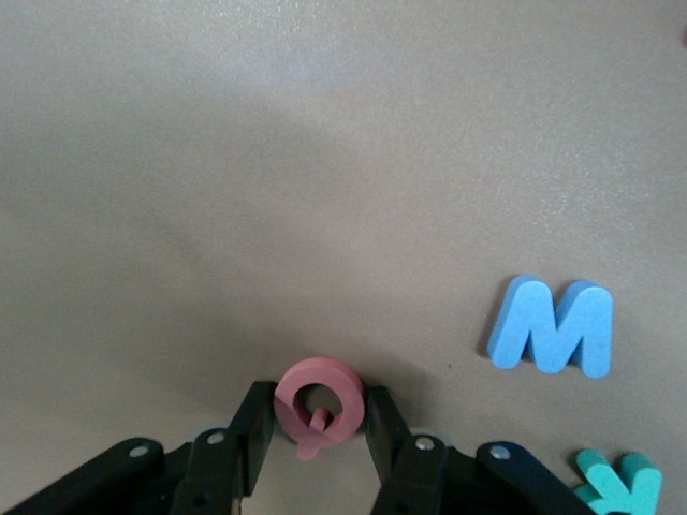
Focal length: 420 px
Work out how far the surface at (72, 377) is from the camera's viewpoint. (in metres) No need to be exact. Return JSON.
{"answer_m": 0.16}
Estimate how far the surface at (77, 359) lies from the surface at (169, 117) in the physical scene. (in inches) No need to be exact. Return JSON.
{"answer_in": 4}
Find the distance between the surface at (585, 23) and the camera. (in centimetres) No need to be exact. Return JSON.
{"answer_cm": 12}
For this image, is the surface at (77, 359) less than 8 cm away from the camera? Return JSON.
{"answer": false}
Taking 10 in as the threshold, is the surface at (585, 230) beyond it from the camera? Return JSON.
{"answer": false}
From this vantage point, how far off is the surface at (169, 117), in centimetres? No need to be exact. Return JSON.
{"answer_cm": 13}
